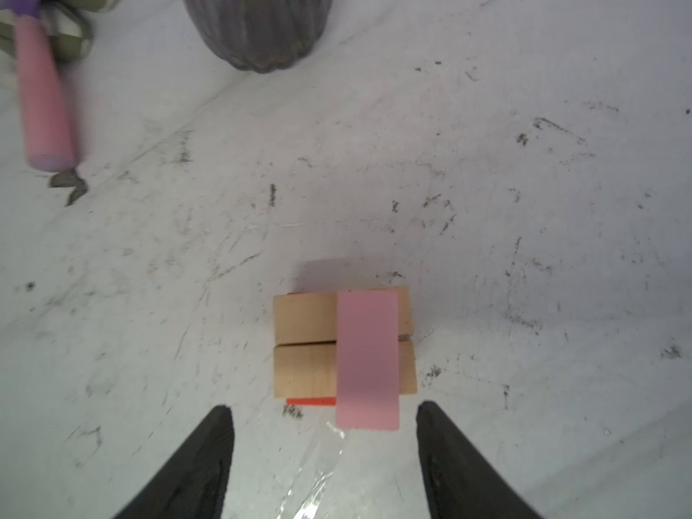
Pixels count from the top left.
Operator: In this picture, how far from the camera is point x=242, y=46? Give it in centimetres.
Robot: 19.5 centimetres
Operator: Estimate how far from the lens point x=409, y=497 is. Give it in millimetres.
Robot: 176 millimetres
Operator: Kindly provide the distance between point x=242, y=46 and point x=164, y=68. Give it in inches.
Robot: 2.8 inches
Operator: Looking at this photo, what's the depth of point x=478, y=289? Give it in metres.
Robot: 0.193 metres
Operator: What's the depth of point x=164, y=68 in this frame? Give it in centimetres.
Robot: 21.2 centimetres
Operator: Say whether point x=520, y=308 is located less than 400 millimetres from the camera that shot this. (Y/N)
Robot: Y
